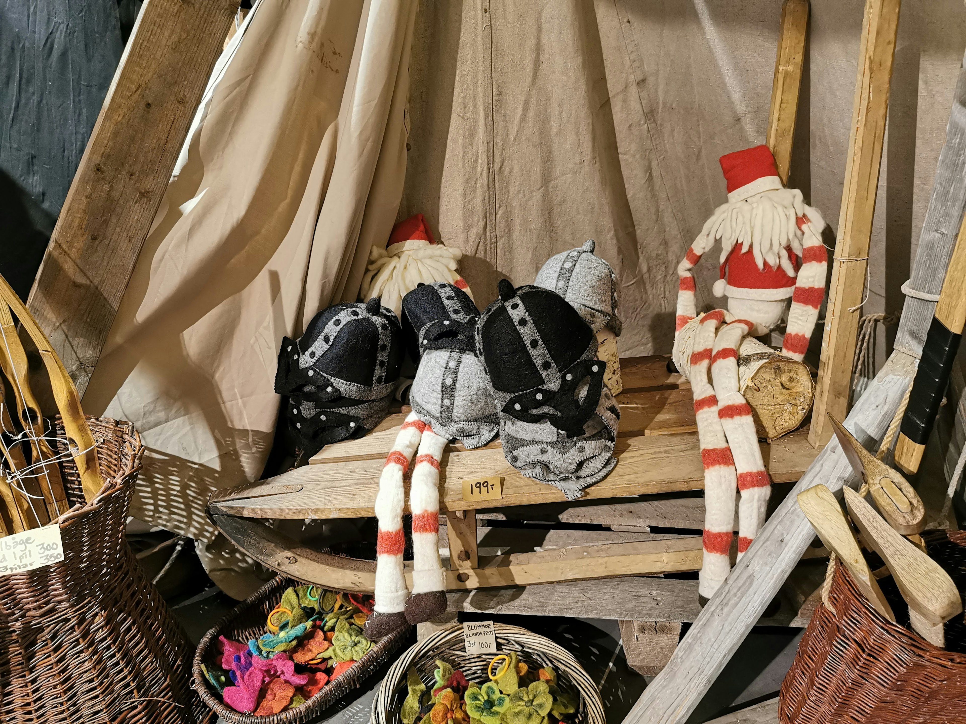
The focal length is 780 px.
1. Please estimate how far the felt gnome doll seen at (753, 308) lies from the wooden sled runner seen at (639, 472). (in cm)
42
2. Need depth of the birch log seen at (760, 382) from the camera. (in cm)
133
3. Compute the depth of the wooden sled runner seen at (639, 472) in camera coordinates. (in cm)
129
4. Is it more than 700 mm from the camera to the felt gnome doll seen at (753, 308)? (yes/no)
yes
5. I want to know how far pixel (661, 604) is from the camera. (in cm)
136
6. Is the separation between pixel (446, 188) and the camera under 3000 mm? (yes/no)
yes
